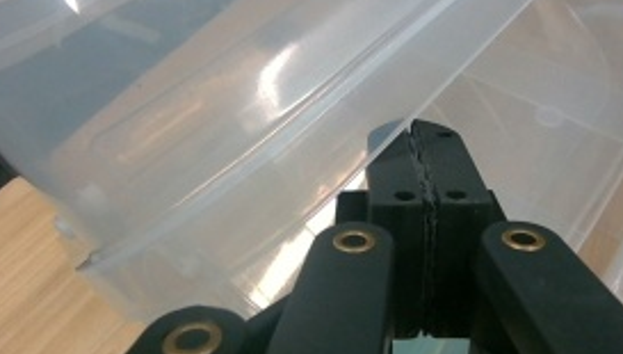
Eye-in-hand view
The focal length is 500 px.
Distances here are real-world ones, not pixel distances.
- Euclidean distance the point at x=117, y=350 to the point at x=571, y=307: 30.5 centimetres
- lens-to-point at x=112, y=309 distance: 32.9 centimetres
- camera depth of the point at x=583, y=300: 6.0 centimetres
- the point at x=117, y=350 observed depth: 31.2 centimetres
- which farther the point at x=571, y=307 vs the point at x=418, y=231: the point at x=418, y=231
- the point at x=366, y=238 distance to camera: 7.9 centimetres
